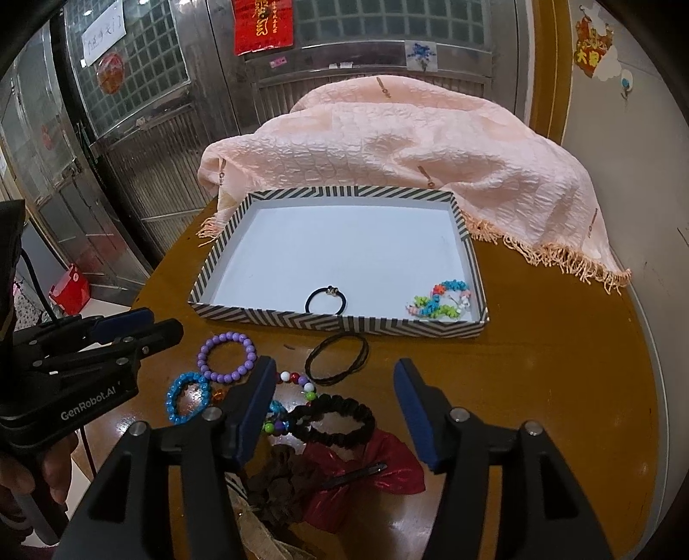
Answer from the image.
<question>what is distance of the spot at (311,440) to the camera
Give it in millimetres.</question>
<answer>201 millimetres</answer>
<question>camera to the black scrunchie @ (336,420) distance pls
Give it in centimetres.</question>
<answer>22.0 centimetres</answer>
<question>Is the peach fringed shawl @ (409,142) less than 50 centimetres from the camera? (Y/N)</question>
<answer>Y</answer>
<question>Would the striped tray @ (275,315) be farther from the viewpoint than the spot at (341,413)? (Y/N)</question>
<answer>Y</answer>
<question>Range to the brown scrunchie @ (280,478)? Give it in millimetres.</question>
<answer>163 millimetres</answer>
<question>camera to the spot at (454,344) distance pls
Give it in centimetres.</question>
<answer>25.1 centimetres</answer>
